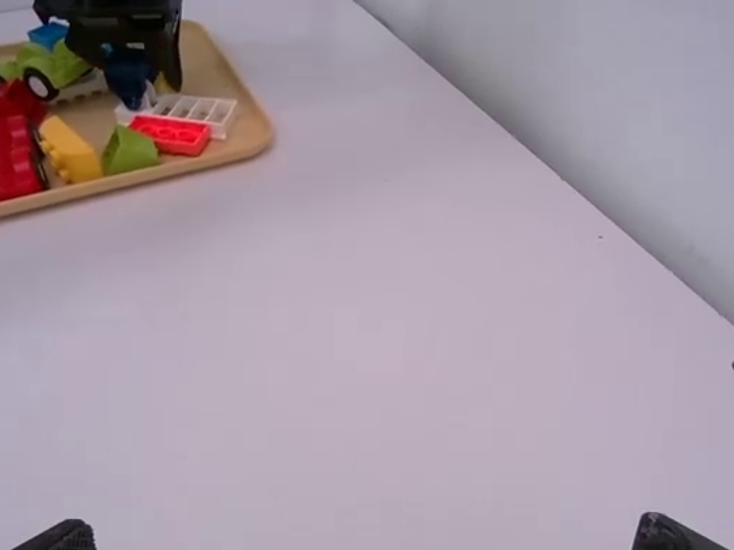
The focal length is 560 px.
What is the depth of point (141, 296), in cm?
35.3
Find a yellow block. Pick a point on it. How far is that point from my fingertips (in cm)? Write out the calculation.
Where the fingertips would meet: pixel (362, 548), depth ≈ 9.5 cm
Yellow block: pixel (69, 154), depth ≈ 40.1 cm
Ahead = object depth - fingertip depth = 40.1 - 9.5 = 30.6 cm
Right of the fingertips ≈ -21.2 cm
Down from the fingertips ≈ -17.4 cm
Distance = √(ahead² + right² + down²) = √(30.6² + (-21.2)² + (-17.4)²) = 41.1 cm
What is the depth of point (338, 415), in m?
0.302
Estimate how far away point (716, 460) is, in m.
0.291
